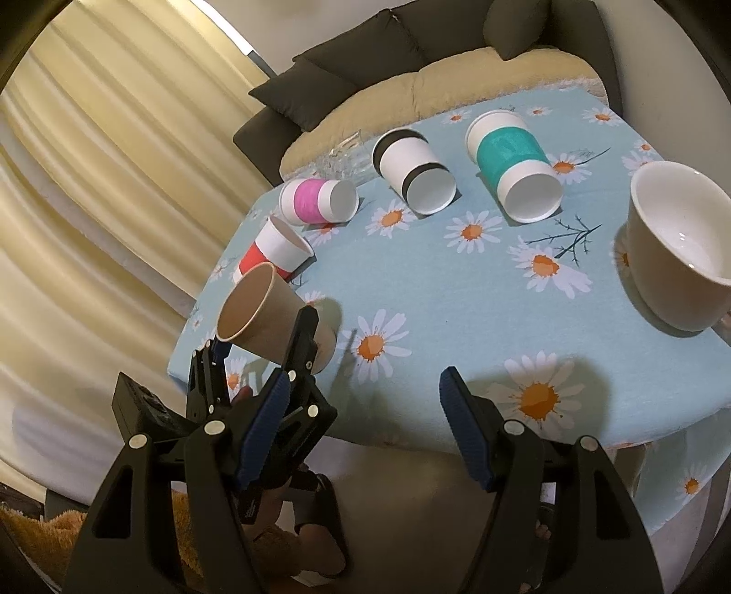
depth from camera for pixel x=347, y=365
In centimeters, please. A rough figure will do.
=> 23 centimeters or so.
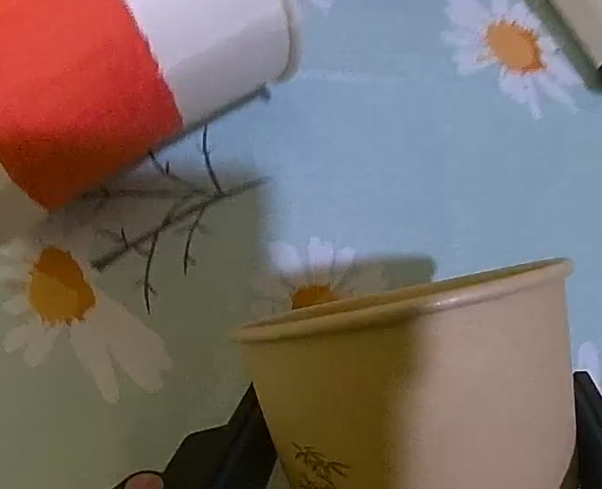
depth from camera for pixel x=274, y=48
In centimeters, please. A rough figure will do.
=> 13 centimeters or so.
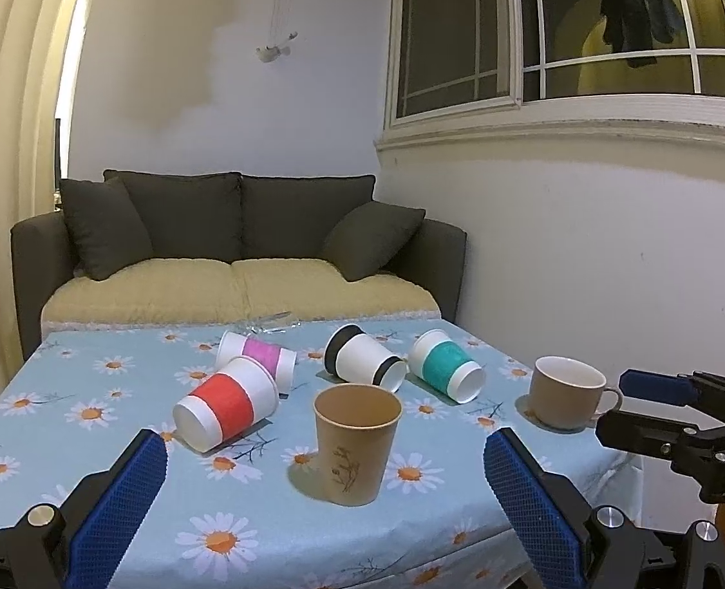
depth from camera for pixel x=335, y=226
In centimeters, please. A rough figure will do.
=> 152 centimeters or so.
